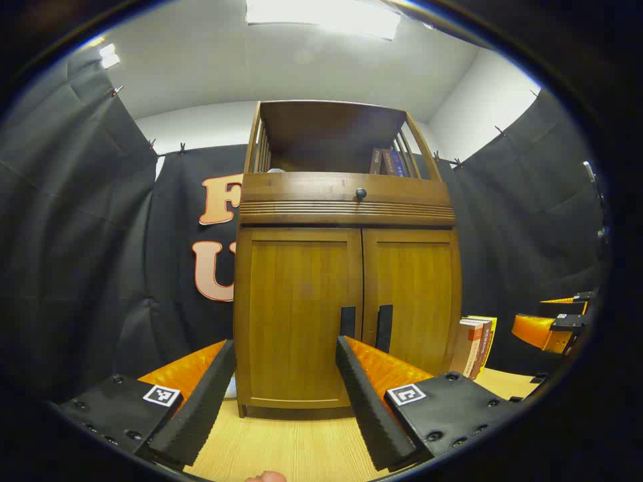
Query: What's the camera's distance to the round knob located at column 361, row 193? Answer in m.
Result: The camera is 0.508 meters from the round knob located at column 361, row 193.
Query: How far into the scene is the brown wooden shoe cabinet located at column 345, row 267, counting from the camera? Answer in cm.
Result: 47.7 centimeters from the camera.
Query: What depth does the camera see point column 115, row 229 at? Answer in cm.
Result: Roughly 57.7 centimeters.
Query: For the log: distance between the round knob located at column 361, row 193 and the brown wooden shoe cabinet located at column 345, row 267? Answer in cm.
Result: roughly 20.4 centimeters
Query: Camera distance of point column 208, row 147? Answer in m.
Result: Maybe 1.103 meters.
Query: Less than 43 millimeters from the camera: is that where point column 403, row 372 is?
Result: no
